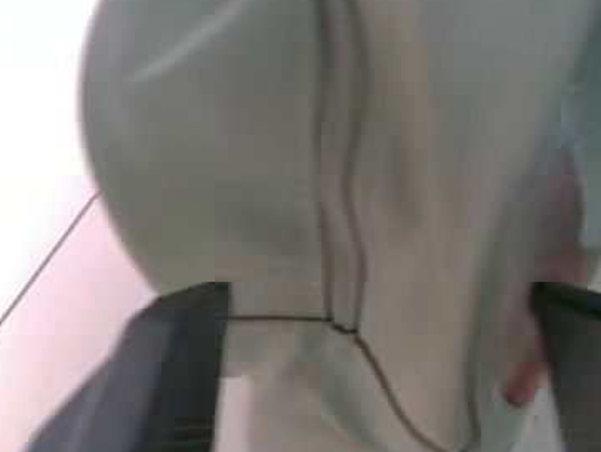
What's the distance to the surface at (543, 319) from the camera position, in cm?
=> 9.5 cm.
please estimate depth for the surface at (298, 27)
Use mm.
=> 93 mm.
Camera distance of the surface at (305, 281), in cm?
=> 12.5 cm.
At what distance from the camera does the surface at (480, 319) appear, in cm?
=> 10.1 cm.
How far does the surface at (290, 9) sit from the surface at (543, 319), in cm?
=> 5.7 cm.
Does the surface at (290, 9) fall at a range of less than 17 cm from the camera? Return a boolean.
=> True
